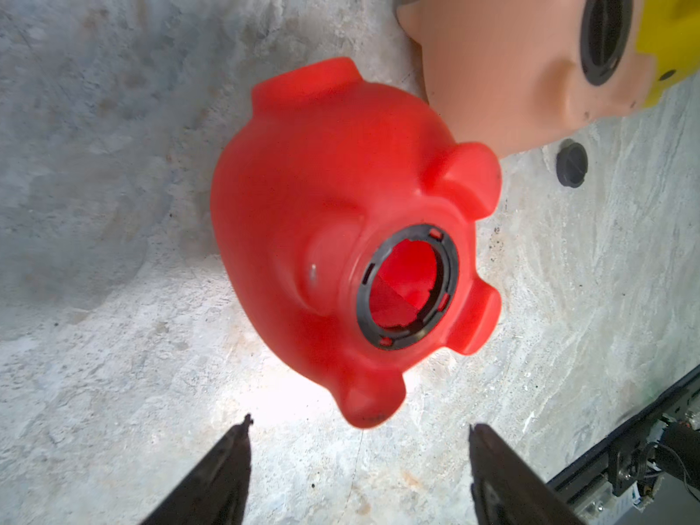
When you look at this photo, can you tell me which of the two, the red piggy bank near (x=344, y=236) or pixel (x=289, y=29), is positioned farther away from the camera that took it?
pixel (x=289, y=29)

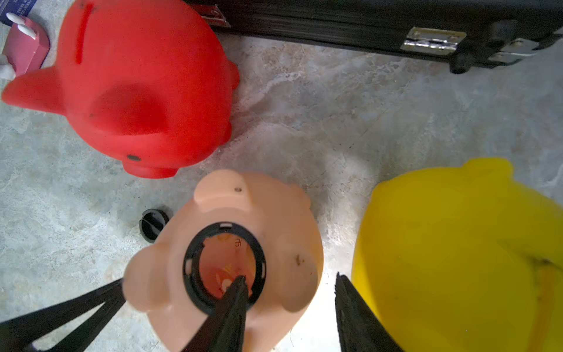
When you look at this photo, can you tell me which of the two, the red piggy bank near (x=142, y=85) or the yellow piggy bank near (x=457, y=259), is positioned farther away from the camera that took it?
the red piggy bank

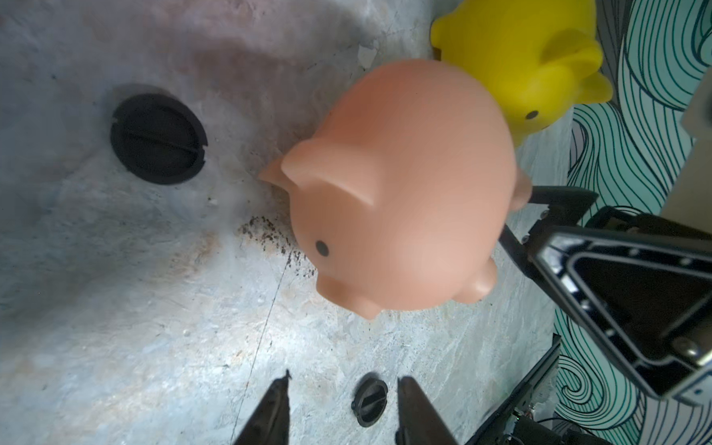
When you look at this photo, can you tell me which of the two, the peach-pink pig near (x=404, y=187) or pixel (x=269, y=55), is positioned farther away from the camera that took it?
pixel (x=269, y=55)

